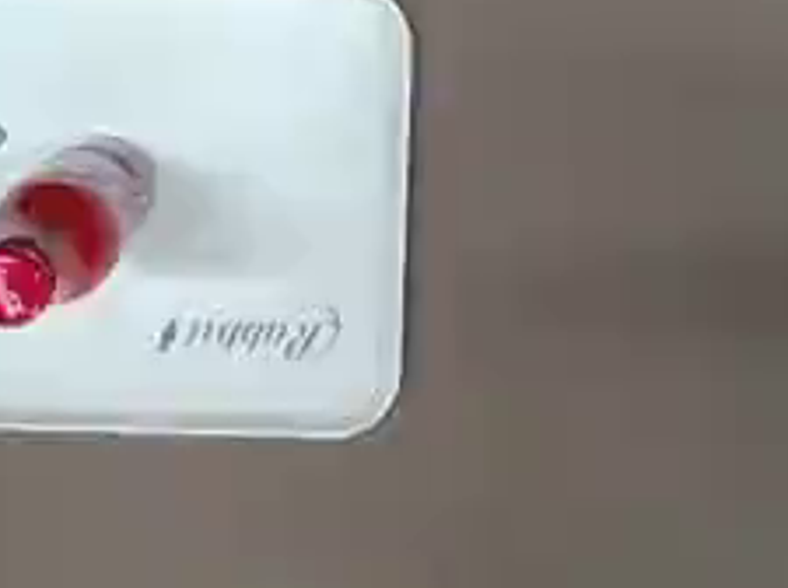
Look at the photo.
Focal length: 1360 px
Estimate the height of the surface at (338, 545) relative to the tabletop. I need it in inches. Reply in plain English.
It's 0.0 inches up.

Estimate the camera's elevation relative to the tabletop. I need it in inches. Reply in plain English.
The camera is at 24.8 inches.

